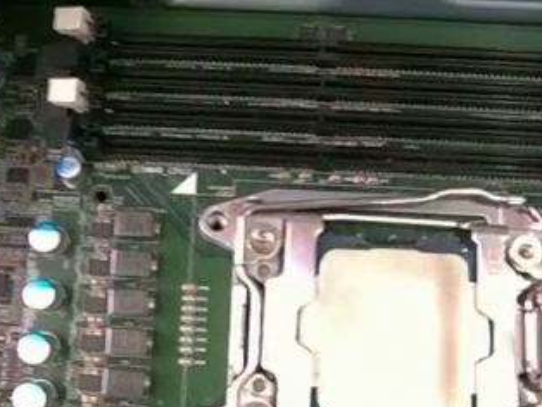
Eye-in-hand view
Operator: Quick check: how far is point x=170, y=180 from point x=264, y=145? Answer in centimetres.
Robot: Looks like 2.8 centimetres.
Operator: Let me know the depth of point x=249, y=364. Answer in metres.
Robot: Looks like 0.174 metres.
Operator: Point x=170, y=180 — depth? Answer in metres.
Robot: The camera is 0.188 metres from point x=170, y=180.
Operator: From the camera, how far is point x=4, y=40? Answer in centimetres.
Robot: Its depth is about 19.4 centimetres.
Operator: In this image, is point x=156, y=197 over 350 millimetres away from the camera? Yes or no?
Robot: No
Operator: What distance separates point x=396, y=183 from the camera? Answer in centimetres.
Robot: The camera is 19.1 centimetres from point x=396, y=183.
